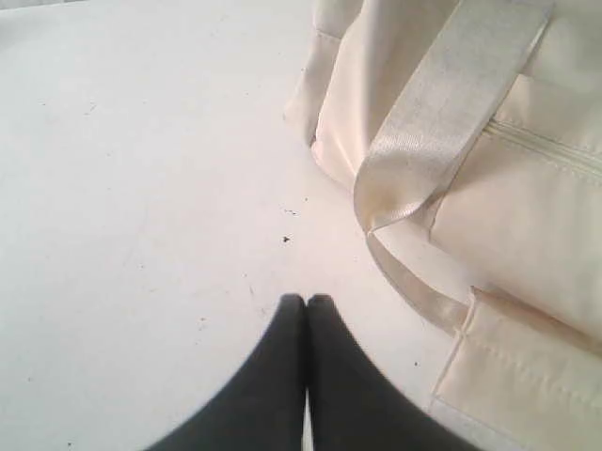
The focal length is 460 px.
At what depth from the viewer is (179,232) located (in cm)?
31.7

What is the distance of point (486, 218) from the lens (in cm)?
18.4

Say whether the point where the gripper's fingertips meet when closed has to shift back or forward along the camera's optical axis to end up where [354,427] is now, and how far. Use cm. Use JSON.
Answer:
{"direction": "back", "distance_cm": 5.6}

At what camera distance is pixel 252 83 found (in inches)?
17.91

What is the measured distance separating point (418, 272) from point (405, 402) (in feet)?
0.66

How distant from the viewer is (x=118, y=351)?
10.12 inches

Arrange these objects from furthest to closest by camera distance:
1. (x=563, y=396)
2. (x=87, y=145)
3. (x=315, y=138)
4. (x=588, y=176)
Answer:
1. (x=87, y=145)
2. (x=315, y=138)
3. (x=563, y=396)
4. (x=588, y=176)

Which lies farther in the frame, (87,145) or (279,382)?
(87,145)

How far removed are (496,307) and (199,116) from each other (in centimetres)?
30.0

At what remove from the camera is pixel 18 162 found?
40.1cm

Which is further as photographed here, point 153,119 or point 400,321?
point 153,119

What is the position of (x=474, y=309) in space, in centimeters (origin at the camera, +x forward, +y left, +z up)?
(23.0, -8.6, -5.2)

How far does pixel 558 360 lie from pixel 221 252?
0.634ft

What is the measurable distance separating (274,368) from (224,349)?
0.18 metres

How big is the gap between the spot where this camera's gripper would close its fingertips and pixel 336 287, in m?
0.15

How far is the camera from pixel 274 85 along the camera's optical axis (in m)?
0.45

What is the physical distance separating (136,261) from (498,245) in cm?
22.0

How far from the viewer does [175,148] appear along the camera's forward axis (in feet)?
1.28

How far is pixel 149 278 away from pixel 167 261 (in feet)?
0.05

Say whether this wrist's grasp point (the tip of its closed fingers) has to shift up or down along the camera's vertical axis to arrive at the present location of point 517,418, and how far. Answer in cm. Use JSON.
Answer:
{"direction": "down", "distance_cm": 6.0}

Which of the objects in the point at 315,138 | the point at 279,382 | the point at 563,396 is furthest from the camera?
the point at 315,138

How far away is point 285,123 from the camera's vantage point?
39.9cm

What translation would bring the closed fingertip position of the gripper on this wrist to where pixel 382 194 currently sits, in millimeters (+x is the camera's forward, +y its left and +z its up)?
(92, -36, 36)

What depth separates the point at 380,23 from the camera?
0.773 ft

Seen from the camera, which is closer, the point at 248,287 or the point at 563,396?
the point at 563,396

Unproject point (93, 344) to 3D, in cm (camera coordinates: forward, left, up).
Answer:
(26.2, 11.6, -7.8)

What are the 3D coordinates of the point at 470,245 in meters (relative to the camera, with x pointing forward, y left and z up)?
(0.196, -0.072, -0.017)
